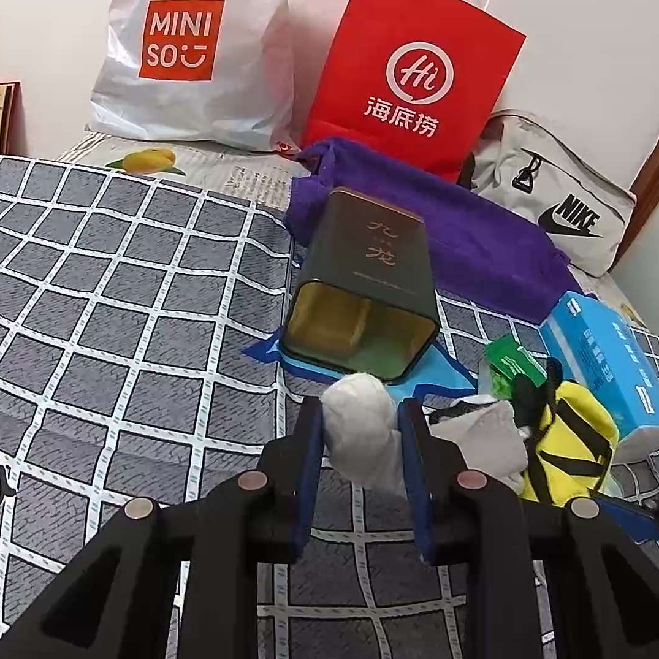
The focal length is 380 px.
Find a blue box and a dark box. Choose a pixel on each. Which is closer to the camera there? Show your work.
Blue box: at (599, 350), depth ≈ 27.0 cm
Dark box: at (364, 306), depth ≈ 19.4 cm
Comparison: 19.4 < 27.0
Answer: dark box
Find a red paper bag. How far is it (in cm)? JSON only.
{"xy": [419, 65], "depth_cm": 38.9}
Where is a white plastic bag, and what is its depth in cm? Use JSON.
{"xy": [197, 62], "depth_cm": 28.8}
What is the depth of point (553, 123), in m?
0.57
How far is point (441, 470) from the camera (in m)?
0.08
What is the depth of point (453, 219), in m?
0.46
